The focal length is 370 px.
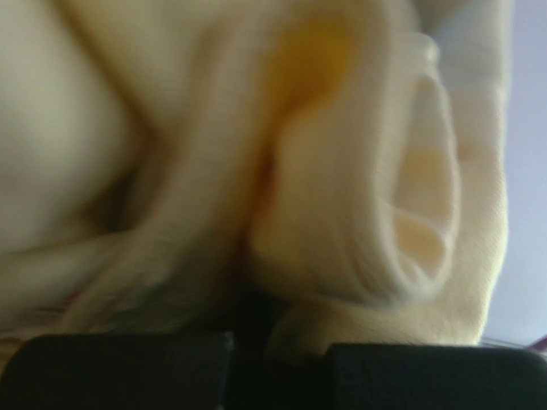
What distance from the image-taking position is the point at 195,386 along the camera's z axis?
3.0 centimetres

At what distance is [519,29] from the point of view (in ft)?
1.290

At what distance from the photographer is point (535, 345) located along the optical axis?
75.6 centimetres

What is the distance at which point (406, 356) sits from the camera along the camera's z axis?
0.031 meters

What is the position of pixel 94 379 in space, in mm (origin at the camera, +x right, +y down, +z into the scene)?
(-15, 15, 31)

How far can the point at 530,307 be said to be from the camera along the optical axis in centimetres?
69.6

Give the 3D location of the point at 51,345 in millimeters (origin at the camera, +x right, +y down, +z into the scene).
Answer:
(-20, 13, 33)

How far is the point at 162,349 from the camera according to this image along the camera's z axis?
0.107 ft

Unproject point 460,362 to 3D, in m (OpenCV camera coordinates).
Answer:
(0.016, 0.014, 0.031)

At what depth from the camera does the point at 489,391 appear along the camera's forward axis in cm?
2.9

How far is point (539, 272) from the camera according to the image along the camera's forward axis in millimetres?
629

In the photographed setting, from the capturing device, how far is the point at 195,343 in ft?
0.108

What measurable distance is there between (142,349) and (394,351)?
0.022 metres

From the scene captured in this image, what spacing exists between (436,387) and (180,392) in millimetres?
21
